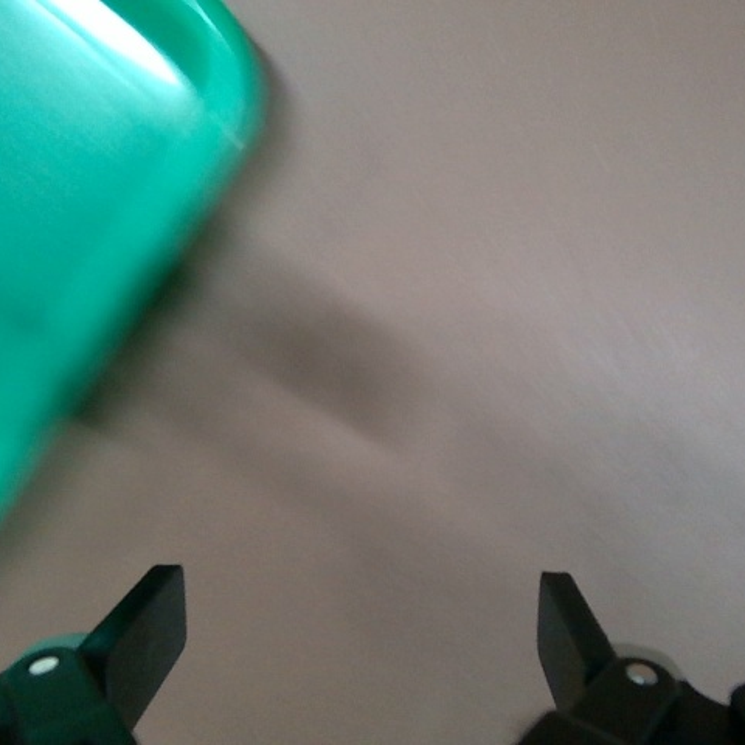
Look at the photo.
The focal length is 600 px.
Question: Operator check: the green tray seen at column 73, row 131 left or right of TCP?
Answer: left

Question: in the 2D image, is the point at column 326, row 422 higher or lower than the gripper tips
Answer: higher

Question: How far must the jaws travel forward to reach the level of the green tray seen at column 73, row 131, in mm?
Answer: 40 mm

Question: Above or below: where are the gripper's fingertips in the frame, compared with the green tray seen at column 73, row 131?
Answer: below

